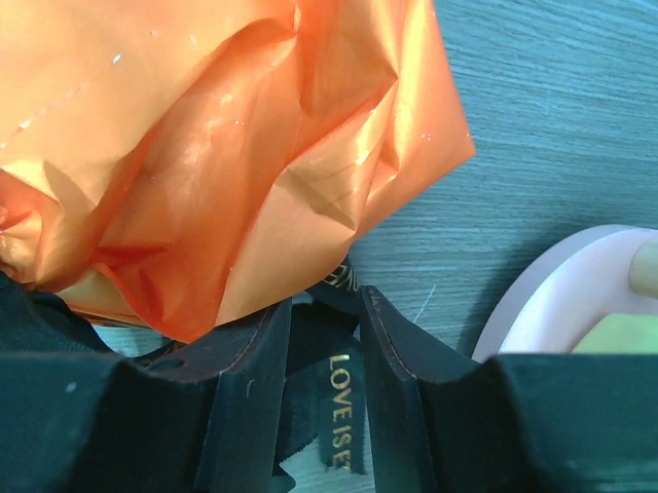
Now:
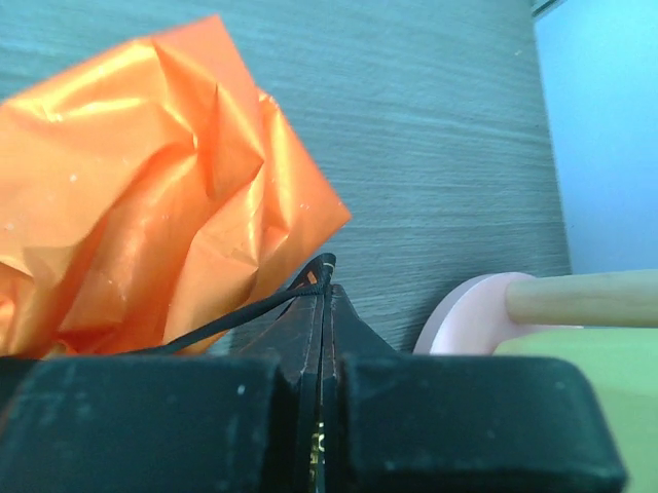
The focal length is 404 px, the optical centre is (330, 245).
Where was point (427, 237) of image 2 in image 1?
[551, 164]
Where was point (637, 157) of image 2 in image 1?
out of view
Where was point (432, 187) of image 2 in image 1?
[578, 96]
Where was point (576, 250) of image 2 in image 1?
out of view
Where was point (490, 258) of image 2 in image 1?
[622, 202]
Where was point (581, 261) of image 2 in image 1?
out of view
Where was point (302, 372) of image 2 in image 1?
on the gripper
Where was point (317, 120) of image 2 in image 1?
out of view
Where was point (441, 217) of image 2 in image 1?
[577, 139]
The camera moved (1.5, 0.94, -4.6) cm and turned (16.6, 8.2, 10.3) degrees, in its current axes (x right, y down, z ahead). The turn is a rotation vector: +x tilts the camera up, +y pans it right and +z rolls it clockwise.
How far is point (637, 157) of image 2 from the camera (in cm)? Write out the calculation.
Same point in image 1: out of view, so can't triangulate
Depth ≈ 34.7 cm
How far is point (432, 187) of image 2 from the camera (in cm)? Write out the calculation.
Same point in image 1: (578, 96)
Lens distortion: small
Without the rotation = (578, 96) rotated by (-16.6, -8.2, -10.3) degrees = (475, 193)
Disparity in x = 475 - 432 = 43 px
Pixels from centre = 475 - 330 = 145 px
Depth = (focal length × move right - pixels from centre × move ahead) / disparity = (404 × 1.5 - 145 × (-4.6)) / 43 = (606 - (-667)) / 43 = 1273 / 43 = 29.6 cm
